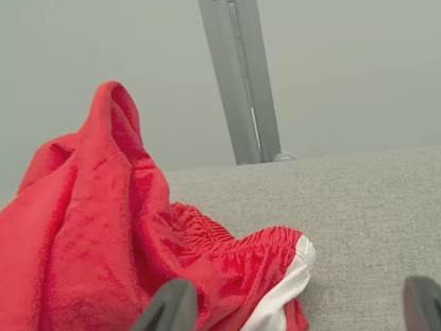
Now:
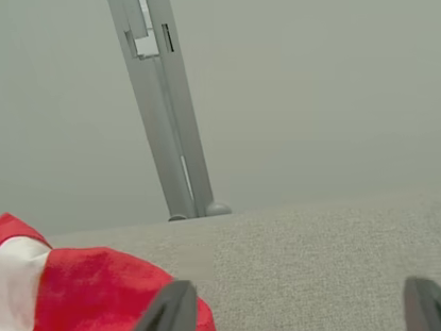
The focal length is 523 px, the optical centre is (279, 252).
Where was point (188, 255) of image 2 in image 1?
[267, 195]
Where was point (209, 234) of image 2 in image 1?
[287, 176]
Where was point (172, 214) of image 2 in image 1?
[238, 159]
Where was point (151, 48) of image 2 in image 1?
out of view
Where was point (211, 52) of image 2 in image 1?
out of view
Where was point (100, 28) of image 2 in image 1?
out of view
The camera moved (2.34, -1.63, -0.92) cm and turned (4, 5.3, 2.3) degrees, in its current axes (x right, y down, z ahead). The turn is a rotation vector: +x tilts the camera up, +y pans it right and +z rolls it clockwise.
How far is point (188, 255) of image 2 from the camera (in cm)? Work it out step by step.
In image 1: (267, 195)
Lens distortion: small
Without the rotation = (267, 195) rotated by (-4, -5.3, -2.3) degrees = (217, 233)
Disparity in x = 217 - 188 = 29 px
Pixels from centre = 217 - 279 = -62 px
Depth = (focal length × move right - pixels from centre × move ahead) / disparity = (523 × 2.34 - (-62) × (-0.92)) / 29 = (1223.82 - 57.04) / 29 = 1166.78 / 29 = 40.2 cm
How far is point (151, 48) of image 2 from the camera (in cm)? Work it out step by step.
In image 1: out of view, so can't triangulate
Estimated depth ≈ 64.9 cm
